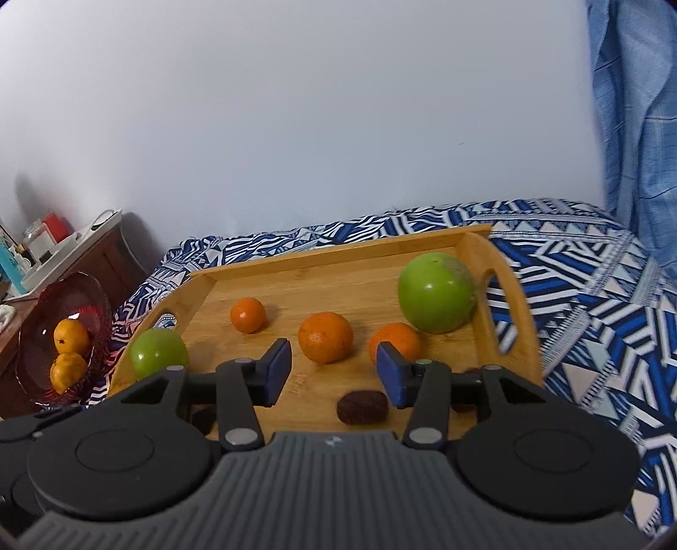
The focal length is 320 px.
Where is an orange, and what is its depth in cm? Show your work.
Location: (326, 337)
Endpoints: (299, 344), (352, 331)
Apparent size = √((352 - 299)² + (344 - 331)²) = 55 px
True size ≈ 4.1 cm
Distance = focal length · true size / apparent size = 320 · 4.1 / 55 = 23.9 cm
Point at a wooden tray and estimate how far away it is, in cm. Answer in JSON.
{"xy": [339, 258], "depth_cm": 34.0}
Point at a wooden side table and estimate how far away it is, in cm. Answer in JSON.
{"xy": [88, 257], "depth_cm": 48.8}
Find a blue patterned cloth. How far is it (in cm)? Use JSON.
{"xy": [592, 296], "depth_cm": 21.1}
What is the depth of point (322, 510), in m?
0.038
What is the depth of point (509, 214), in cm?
36.7
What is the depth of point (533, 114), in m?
0.353
